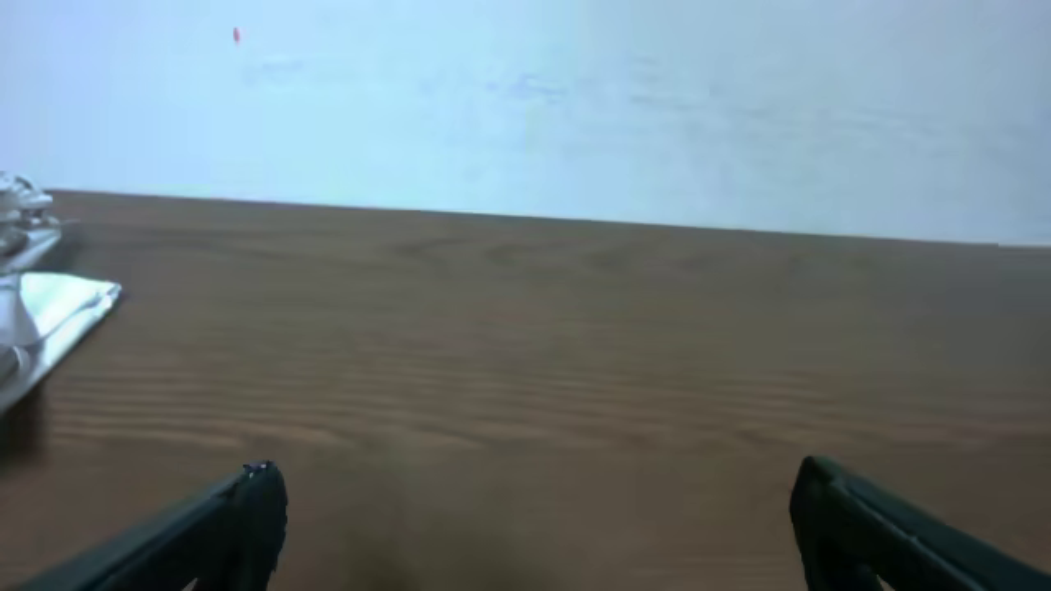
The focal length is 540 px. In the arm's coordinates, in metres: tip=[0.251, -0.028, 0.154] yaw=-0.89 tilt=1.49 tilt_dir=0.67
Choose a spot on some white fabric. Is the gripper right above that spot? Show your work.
White fabric: at (35, 320)
Spot straight below the gripper: below the image
Offset right in the image ~ -0.313 m
Offset up in the image ~ 0.229 m
Image right, in the arm's axes = (cos(yaw), sin(yaw)) = (cos(-0.89), sin(-0.89)) = (0.629, -0.777)
Image up, in the arm's axes = (-sin(yaw), cos(yaw)) = (0.777, 0.629)
Move = offset right * image right + offset up * image up = -0.313 * (0.629, -0.777) + 0.229 * (0.777, 0.629) = (-0.019, 0.387) m
New position = tip + move = (0.251, -0.028) + (-0.019, 0.387) = (0.232, 0.359) m
Distance to move = sqrt((-0.019)**2 + 0.387**2) = 0.387 m
Lined up (within 0.02 m)? 0.387 >= 0.02, so no
